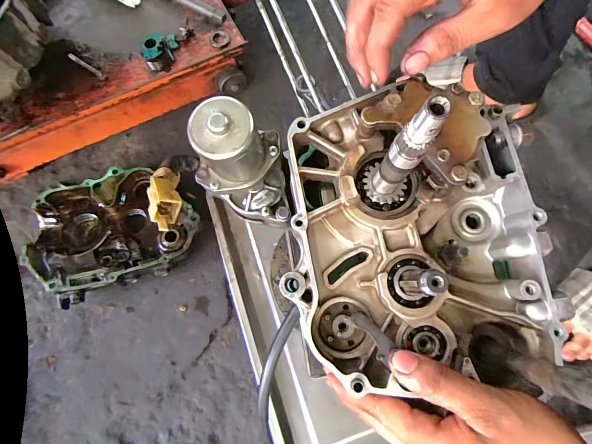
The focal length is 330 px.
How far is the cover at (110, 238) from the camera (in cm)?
52.3
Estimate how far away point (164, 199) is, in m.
0.239
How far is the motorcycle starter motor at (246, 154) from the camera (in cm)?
27.8
